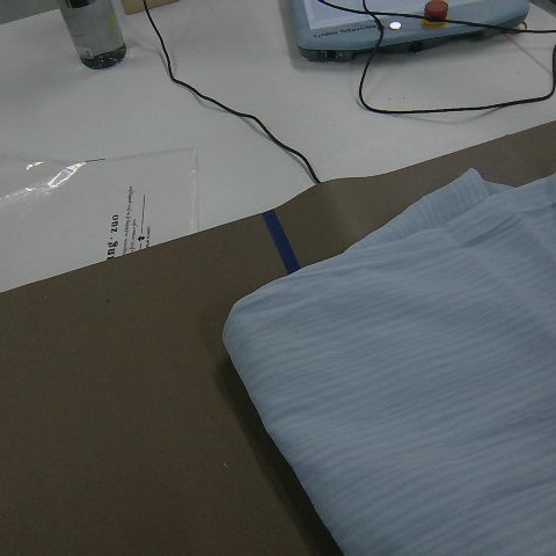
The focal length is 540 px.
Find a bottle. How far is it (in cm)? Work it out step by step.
Position in the image: (93, 26)
Edges: (72, 38), (116, 21)
Span in the image = √((116 - 72)² + (38 - 21)²) = 47 px
True span ≈ 6.5 cm
Depth = focal length × true span / span in the image = 540 × 6.5 / 47 = 74.7 cm
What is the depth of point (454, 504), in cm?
27.6
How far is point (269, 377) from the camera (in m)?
0.313
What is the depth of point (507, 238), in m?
0.370
